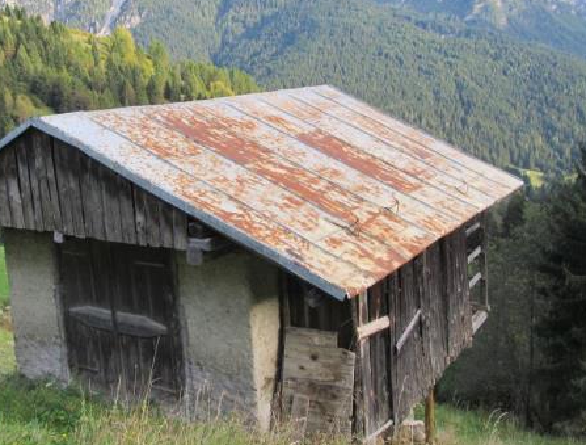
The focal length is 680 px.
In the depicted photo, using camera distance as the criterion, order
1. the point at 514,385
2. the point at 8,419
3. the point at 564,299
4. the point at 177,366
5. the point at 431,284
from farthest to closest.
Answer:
the point at 514,385 > the point at 564,299 > the point at 431,284 > the point at 177,366 > the point at 8,419

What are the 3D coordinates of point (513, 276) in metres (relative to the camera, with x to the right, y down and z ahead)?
(9.08, 2.20, 29.18)

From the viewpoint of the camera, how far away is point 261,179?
8751 millimetres

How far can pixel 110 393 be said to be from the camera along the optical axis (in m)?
9.58

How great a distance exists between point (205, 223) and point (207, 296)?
4.23ft

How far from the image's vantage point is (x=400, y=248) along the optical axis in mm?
8082

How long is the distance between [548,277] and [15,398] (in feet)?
57.4

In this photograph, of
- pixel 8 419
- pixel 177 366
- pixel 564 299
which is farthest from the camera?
pixel 564 299

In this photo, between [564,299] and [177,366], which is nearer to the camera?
[177,366]

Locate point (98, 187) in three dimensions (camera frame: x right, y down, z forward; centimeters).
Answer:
(-236, -43, 815)

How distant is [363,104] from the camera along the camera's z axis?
15597 millimetres

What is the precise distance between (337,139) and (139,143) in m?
4.29

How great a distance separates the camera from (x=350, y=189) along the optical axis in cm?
940

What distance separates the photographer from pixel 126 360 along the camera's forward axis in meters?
9.34

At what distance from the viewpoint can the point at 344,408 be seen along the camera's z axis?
327 inches

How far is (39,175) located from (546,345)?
58.9 ft

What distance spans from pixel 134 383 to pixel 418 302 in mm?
4398

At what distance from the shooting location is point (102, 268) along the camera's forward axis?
367 inches

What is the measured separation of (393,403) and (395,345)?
0.79 meters

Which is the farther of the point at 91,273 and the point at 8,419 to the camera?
the point at 91,273

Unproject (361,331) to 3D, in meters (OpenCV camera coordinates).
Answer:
(0.82, 1.32, 8.45)

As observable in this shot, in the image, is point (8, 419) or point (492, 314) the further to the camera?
point (492, 314)

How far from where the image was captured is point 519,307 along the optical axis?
27.7 metres
